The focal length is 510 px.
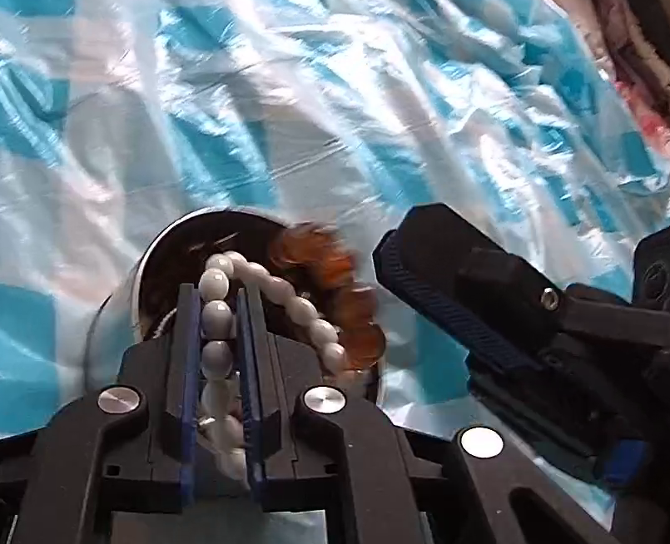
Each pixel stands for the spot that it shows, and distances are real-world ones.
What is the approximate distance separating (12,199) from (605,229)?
0.511 metres

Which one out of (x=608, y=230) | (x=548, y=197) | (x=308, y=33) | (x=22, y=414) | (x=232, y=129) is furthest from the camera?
(x=608, y=230)

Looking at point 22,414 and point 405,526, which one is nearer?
point 405,526

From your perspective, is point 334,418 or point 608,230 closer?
point 334,418

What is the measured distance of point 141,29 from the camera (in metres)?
0.258

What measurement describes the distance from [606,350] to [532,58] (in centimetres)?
66.3

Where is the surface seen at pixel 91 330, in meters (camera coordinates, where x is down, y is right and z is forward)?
(0.023, -0.084, 0.167)

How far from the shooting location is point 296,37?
0.350 m

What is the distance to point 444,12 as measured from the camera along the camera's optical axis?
1.903 feet

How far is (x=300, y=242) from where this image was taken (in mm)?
190

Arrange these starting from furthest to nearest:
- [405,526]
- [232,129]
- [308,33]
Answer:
1. [308,33]
2. [232,129]
3. [405,526]

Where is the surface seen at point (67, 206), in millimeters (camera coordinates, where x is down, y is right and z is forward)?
(-23, -103, 179)

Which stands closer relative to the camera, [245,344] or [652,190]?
[245,344]

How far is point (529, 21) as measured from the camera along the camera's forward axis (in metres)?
0.679

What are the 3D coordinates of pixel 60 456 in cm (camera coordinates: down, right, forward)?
(2.8, -3.6, 6.1)

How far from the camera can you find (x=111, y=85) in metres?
0.217

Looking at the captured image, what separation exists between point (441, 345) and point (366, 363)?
0.089 metres

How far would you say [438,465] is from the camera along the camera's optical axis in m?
0.078

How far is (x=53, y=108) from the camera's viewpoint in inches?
7.52

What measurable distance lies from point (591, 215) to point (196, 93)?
0.384 metres

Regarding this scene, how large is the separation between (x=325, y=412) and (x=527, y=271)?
0.196 ft

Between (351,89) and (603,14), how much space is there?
120.0 centimetres

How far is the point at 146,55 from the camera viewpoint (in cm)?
24.9
